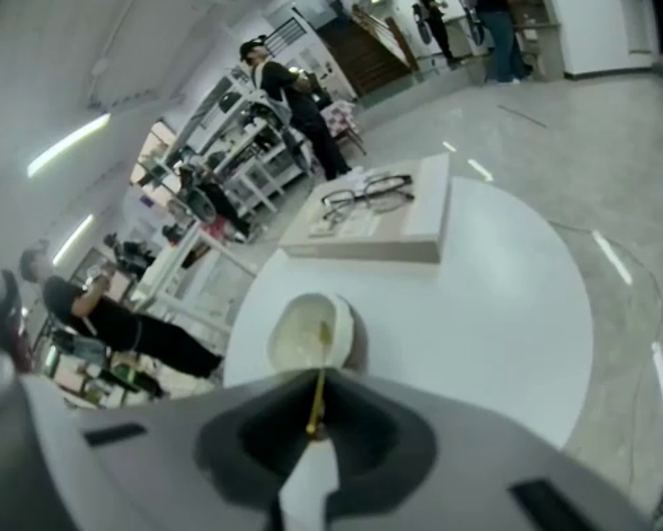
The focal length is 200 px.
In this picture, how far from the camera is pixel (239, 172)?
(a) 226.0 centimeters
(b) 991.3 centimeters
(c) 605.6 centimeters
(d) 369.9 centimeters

a

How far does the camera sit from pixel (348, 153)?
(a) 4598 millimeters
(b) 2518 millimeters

b

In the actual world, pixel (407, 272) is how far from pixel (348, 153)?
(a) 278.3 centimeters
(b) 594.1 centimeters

a

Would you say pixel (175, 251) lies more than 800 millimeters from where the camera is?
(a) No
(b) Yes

b

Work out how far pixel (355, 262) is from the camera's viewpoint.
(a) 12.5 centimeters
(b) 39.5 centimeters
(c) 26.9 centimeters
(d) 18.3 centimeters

c

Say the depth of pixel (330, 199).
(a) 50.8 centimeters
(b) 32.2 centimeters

b

